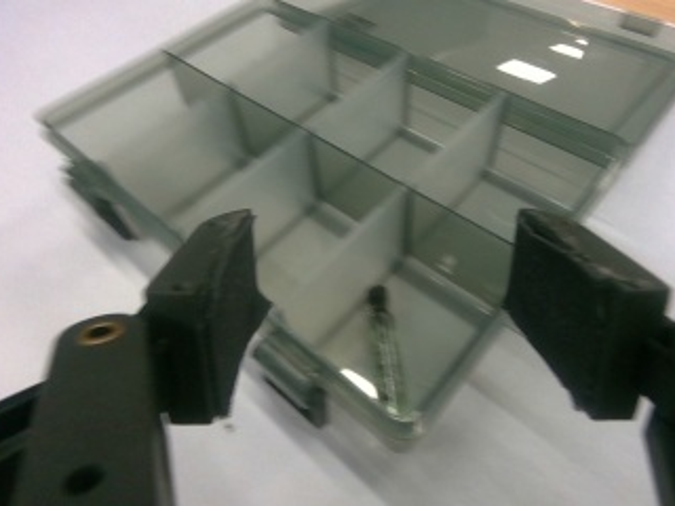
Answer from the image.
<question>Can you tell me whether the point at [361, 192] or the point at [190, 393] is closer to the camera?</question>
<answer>point at [190, 393]</answer>
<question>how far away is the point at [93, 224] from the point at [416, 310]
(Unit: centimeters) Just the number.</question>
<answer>15.2</answer>
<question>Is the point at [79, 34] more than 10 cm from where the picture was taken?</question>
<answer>yes</answer>
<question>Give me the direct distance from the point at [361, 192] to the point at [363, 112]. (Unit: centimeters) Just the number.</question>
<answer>4.3</answer>
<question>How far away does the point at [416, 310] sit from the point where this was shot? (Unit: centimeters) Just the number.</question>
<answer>17.2</answer>
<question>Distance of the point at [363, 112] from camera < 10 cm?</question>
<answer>no</answer>
